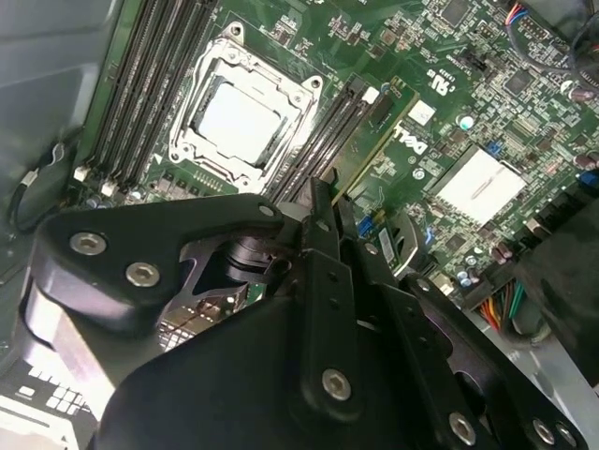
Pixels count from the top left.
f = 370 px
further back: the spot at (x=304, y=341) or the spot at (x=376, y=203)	The spot at (x=376, y=203).
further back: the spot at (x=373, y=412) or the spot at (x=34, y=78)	The spot at (x=34, y=78).
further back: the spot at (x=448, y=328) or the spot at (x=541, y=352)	The spot at (x=541, y=352).
